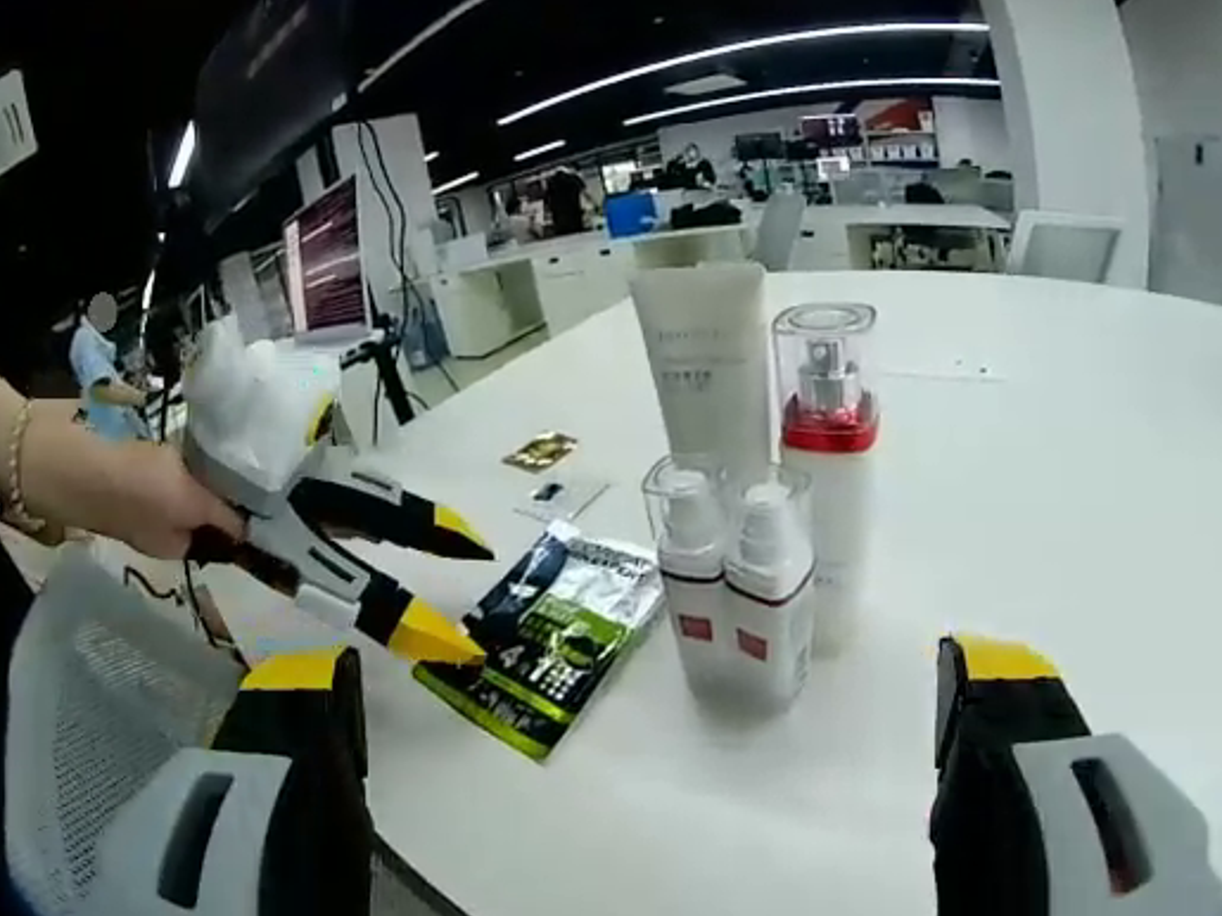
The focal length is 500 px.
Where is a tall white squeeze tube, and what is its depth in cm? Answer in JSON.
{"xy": [698, 314], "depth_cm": 19.8}
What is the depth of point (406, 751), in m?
0.21
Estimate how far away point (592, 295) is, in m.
2.92
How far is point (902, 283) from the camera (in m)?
0.86
